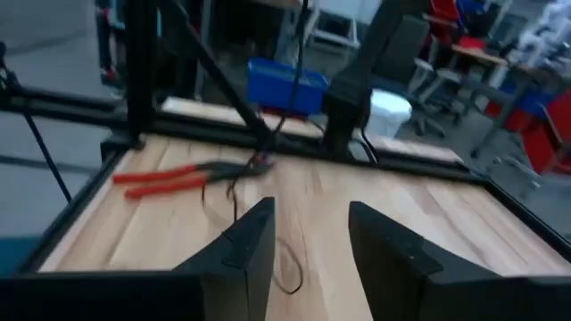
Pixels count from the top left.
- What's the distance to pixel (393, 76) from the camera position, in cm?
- Depth: 273.9 cm.
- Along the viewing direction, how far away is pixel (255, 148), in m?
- 0.536 m, roughly.
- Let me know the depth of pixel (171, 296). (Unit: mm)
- Its depth is about 35 mm.
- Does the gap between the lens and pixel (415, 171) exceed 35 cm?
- yes
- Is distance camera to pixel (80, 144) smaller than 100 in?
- yes
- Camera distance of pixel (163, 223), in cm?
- It's 33.8 cm away.
